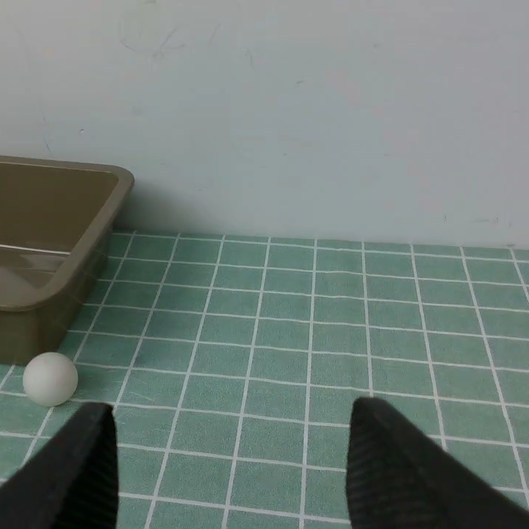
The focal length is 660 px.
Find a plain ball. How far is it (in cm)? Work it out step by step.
Position in the image: (50, 377)
Endpoints: (23, 379), (77, 379)
Size in the image = 77 - 23 = 54 px
Actual size: about 3.9 cm
Distance = focal length * actual size / size in the image = 660 * 3.9 / 54 = 47.7 cm
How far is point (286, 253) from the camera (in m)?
0.677
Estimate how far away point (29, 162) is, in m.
0.654
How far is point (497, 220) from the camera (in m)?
0.656
